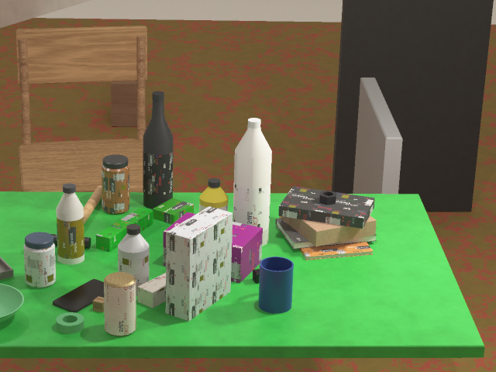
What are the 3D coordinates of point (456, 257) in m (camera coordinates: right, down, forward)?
(0.748, 0.257, 4.665)

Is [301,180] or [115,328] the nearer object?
[115,328]

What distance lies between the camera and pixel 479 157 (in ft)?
18.29

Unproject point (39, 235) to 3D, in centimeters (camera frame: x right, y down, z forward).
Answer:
(-46.6, 11.0, 290.4)

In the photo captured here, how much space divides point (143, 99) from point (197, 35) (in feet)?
9.48

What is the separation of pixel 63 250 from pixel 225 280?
15.75 inches

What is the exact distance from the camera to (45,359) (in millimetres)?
3929

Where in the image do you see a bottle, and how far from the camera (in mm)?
(157, 156), 3269 mm

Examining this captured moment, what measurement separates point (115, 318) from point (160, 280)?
20.4 centimetres

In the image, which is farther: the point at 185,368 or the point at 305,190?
the point at 185,368

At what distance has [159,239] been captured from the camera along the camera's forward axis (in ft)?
10.37

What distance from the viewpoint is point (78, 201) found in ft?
9.81

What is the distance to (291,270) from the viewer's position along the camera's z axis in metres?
2.81

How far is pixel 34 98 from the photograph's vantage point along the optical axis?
6.12 m

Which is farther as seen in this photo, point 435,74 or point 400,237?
point 435,74

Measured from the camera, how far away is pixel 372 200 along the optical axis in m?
3.19

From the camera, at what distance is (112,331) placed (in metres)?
2.71

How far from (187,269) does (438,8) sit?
228.2cm
